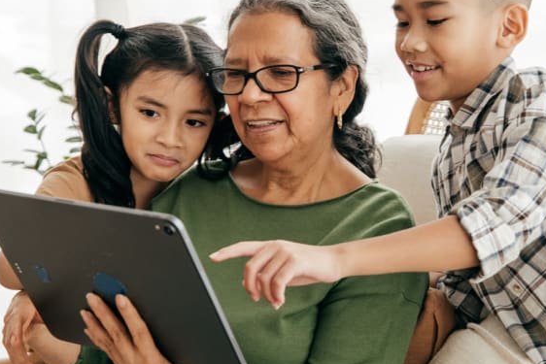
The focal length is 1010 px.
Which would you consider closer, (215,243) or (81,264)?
(81,264)

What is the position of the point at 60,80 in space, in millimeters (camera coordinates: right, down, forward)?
(-679, -327, 3308)

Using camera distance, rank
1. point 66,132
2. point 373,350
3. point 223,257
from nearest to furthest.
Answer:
point 223,257
point 373,350
point 66,132

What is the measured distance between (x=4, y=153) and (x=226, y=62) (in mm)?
2152

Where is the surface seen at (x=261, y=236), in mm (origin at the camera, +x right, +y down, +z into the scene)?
(-16, 79, 1472)

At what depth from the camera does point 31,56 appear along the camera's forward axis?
3.38m

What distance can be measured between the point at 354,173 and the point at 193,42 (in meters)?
0.31

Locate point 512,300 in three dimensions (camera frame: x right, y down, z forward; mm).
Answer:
(334, 166, 1383)

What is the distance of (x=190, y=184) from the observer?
5.15ft

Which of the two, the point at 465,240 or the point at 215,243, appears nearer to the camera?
the point at 465,240

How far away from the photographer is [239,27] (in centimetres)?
144

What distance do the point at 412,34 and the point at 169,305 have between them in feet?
1.93

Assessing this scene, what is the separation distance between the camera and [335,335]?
1352 millimetres

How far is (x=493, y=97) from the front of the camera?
4.66ft

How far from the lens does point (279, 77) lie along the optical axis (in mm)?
1404

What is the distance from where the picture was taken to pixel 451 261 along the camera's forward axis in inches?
47.7

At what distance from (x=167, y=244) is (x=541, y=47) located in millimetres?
2080

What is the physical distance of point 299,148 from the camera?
145 centimetres

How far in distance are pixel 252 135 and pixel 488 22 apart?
38 centimetres

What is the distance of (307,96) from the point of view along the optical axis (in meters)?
1.41

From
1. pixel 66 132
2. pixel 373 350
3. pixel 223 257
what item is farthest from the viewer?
pixel 66 132

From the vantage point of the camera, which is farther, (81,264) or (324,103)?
(324,103)

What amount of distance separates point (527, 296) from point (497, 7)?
16.6 inches
